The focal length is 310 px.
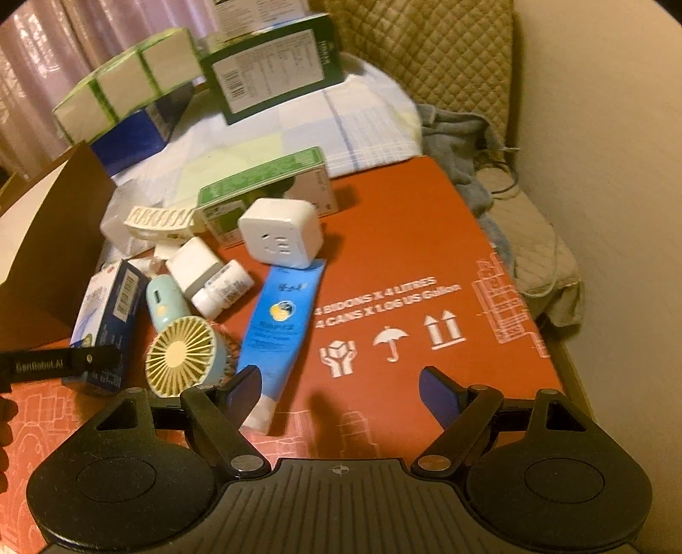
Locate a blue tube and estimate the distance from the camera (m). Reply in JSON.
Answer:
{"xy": [281, 315], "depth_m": 0.229}

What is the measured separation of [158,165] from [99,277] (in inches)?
10.45

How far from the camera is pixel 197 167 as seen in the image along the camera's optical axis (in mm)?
376

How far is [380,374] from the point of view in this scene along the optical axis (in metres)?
0.203

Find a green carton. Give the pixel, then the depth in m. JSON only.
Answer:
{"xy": [264, 183], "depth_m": 0.244}

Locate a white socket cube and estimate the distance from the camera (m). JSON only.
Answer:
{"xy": [281, 237], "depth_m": 0.231}

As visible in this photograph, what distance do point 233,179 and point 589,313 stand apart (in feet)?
2.783

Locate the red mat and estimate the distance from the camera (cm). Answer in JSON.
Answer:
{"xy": [404, 239], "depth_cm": 25.7}

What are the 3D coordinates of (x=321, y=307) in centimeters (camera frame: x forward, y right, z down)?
(23.7, -1.4, 0.9)

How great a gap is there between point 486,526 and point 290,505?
0.034 m

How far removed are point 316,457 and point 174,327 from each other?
0.444 ft

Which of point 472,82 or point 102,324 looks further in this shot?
point 472,82

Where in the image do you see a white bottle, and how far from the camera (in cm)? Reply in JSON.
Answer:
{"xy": [222, 288], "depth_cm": 23.3}

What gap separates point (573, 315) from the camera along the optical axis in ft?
2.055

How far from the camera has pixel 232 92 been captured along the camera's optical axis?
38.2 cm

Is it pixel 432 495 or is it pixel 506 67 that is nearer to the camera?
pixel 432 495

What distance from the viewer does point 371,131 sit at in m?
0.344

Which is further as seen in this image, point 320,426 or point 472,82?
point 472,82

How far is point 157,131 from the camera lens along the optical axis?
41.3 centimetres

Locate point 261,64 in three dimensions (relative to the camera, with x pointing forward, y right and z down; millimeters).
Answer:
(365, -115, -335)

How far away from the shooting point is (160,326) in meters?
0.220

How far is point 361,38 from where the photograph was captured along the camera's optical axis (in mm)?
475
